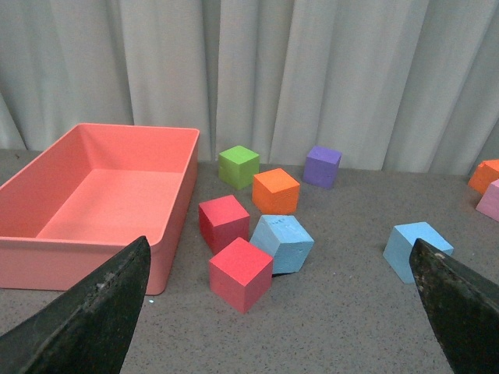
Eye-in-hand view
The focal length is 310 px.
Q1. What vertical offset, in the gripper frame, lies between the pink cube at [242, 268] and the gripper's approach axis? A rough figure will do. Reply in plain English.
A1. In the gripper's own frame, the pink cube at [242, 268]'s up/down displacement from the approach line is 20 cm down.

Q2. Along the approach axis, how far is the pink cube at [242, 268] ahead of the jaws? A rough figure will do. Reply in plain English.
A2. Looking down the gripper's axis, the fingertips are behind the pink cube at [242, 268] by 21 cm.

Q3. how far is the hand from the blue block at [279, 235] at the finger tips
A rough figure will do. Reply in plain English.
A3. Straight-line range from the fingertips to the blue block at [279, 235]: 32 cm.

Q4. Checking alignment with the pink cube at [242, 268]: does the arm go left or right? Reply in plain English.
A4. Aligning the TCP with the pink cube at [242, 268] requires a shift to the left.

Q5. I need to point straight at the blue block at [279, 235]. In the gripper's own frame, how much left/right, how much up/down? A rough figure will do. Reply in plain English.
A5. To center the blue block at [279, 235] on the tool axis, the gripper moves 3 cm right and 19 cm down.

